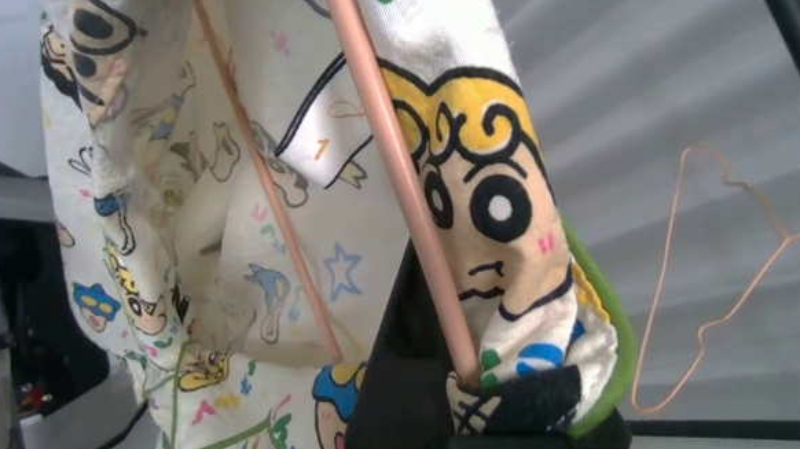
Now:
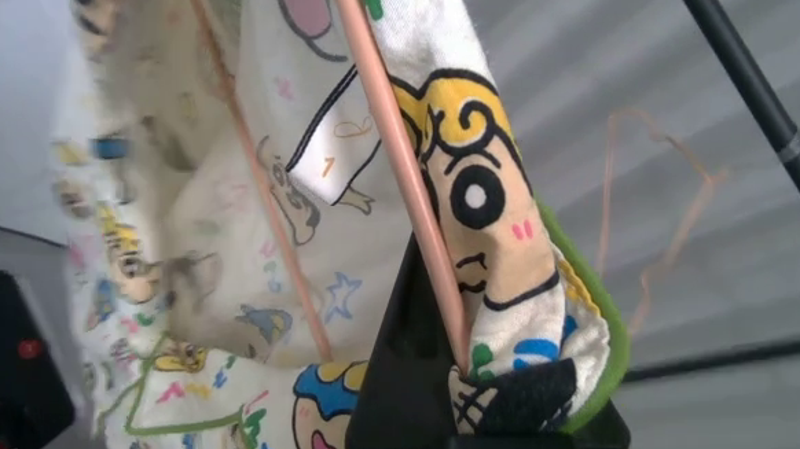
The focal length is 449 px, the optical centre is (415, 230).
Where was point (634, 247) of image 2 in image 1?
[688, 291]
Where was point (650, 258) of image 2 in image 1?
[705, 306]
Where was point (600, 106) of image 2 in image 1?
[671, 140]
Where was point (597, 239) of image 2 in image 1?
[649, 277]
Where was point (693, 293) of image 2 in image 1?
[748, 349]
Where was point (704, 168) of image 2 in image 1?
[779, 219]
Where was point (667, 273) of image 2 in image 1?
[721, 324]
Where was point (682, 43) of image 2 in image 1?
[775, 83]
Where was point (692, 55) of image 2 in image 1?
[782, 98]
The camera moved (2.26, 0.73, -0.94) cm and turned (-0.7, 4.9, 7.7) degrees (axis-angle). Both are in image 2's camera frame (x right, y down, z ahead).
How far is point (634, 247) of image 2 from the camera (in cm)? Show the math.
In image 1: (688, 291)
Lens distortion: small
With the camera's turn undone = (688, 291) rotated by (0.7, -4.9, -7.7) degrees = (643, 250)
Parallax in x = 643 − 634 = 9 px, too small to triangulate
Estimated depth ≈ 110.8 cm
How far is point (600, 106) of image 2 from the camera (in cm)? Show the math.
In image 1: (671, 140)
Lens distortion: small
With the camera's turn undone = (671, 140) rotated by (0.7, -4.9, -7.7) degrees = (609, 108)
Parallax in x = 609 − 600 = 9 px, too small to triangulate
Estimated depth ≈ 107.6 cm
